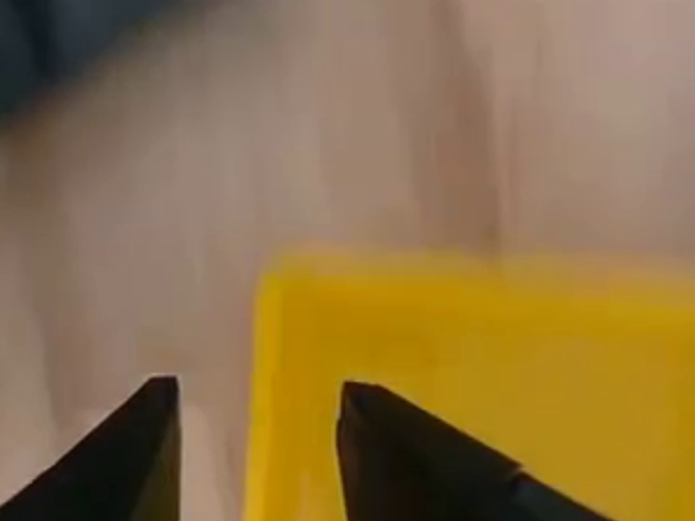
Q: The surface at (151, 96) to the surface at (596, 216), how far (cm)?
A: 13.6cm
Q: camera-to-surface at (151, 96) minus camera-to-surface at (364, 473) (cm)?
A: Roughly 12.4cm.
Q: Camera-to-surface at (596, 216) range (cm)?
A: Somewhere near 23.9cm.
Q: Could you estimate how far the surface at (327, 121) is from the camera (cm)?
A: It's about 22.5cm away.
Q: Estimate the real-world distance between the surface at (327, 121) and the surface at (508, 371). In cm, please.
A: ~9.2cm
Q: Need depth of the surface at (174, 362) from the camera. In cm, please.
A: Roughly 22.2cm.
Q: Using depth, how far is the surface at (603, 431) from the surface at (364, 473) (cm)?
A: They're about 16.8cm apart.
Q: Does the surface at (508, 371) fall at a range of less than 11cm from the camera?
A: no
